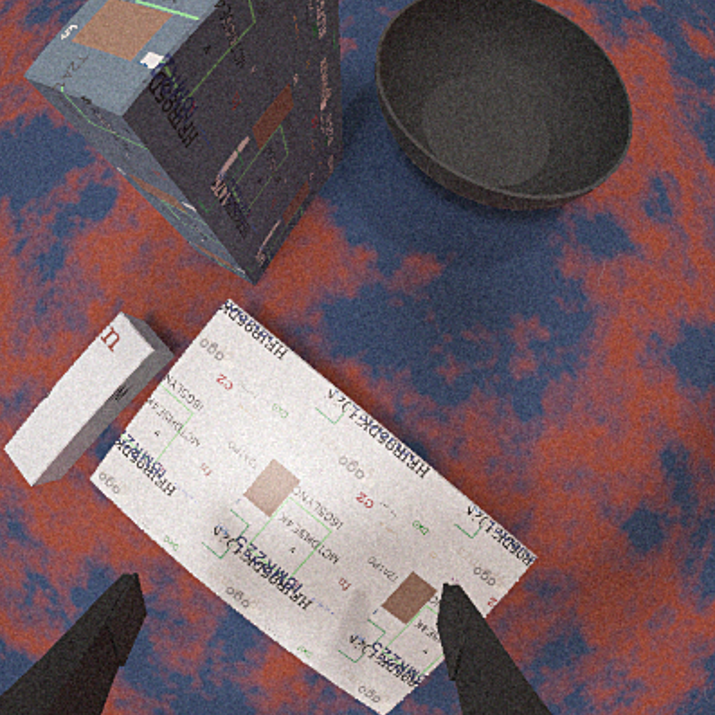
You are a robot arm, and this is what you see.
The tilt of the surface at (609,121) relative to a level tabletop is 75°.
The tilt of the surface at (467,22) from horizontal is 66°.
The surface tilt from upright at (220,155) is 0°.
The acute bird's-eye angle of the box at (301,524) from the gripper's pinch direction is 39°.
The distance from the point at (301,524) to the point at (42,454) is 11.8 centimetres.
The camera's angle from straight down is 5°.
